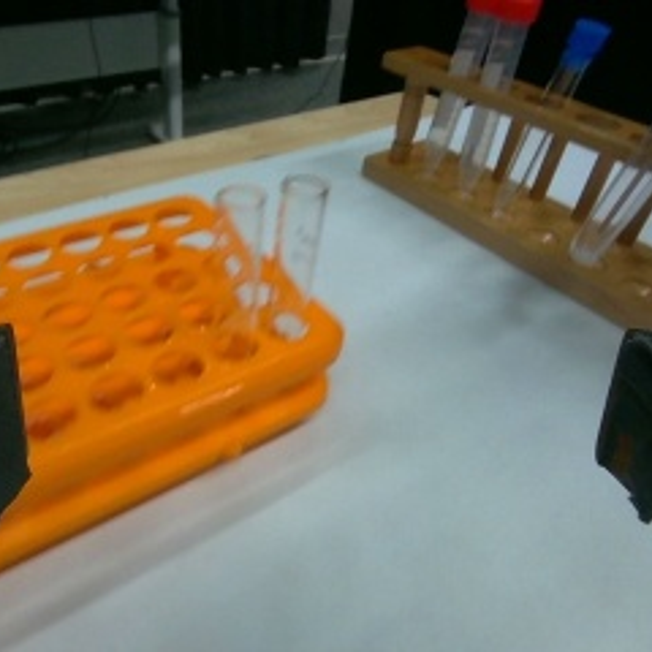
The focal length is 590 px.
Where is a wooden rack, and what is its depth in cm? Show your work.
Pixel: (645, 289)
Edge pixels: (554, 283), (615, 115)
Size in the image = √((615 − 554)² + (283 − 115)²) = 179 px
True size ≈ 9.1 cm
Distance = focal length × true size ÷ size in the image = 590 × 9.1 ÷ 179 = 30.0 cm
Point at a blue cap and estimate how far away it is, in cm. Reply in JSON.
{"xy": [588, 33], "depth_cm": 28.6}
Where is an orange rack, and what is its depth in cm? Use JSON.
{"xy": [153, 400], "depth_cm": 18.9}
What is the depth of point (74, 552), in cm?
20.0
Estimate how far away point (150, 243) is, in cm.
25.8
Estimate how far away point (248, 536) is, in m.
0.208
